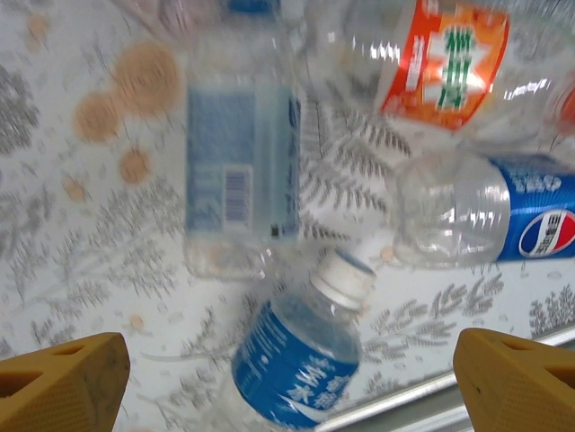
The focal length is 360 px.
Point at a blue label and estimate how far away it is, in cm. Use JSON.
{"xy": [286, 380], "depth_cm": 17.5}
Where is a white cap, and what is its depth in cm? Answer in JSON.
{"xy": [342, 278], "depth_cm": 18.5}
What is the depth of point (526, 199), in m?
0.16
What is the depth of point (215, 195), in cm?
17.4
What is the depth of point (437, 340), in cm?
23.1
